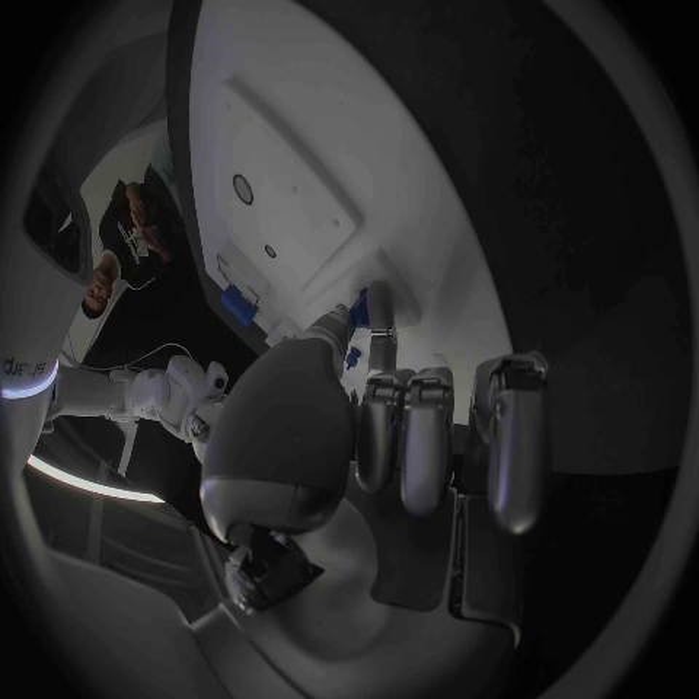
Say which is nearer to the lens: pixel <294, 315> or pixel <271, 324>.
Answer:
Pixel <294, 315>
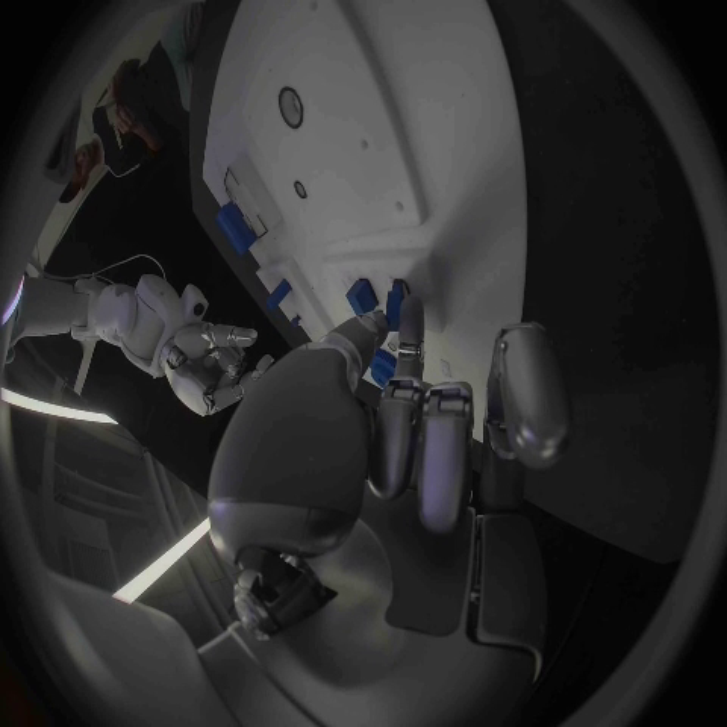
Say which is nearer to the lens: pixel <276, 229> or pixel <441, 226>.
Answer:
Pixel <441, 226>
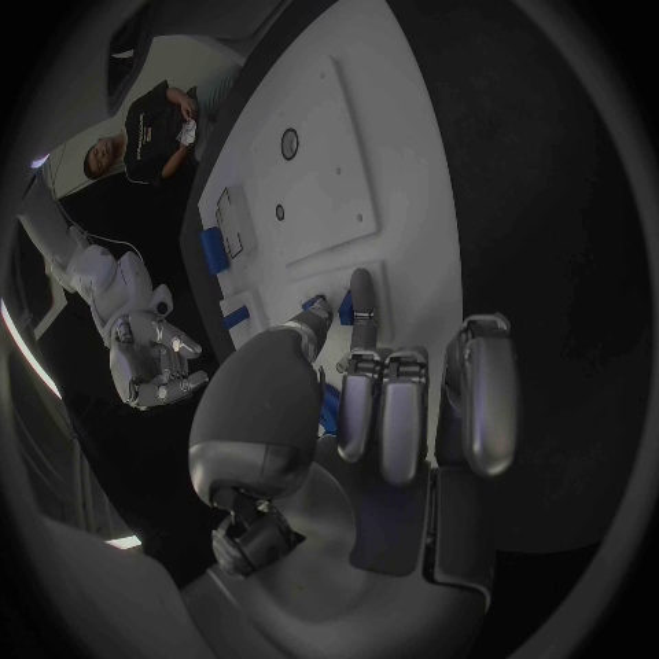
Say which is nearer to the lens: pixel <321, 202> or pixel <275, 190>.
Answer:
Pixel <321, 202>
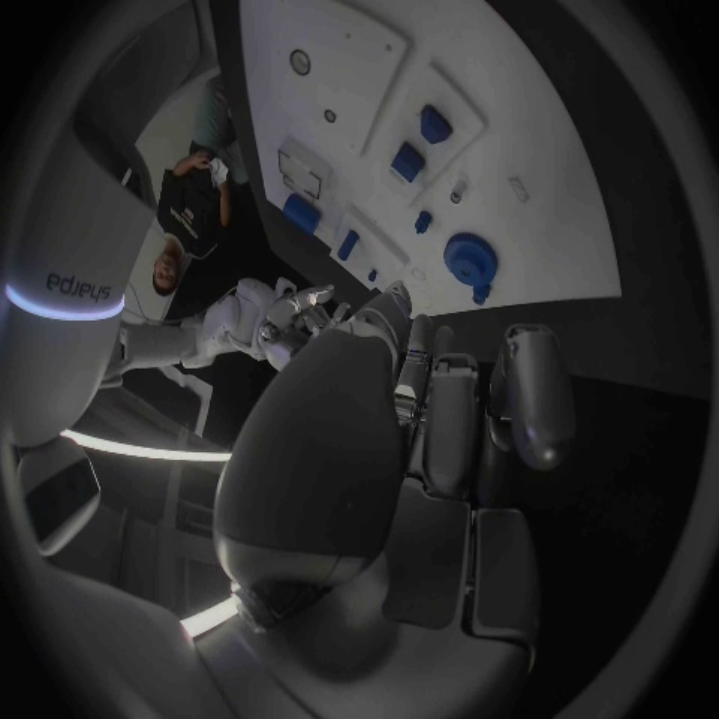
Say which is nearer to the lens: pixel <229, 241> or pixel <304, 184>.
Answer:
Pixel <304, 184>
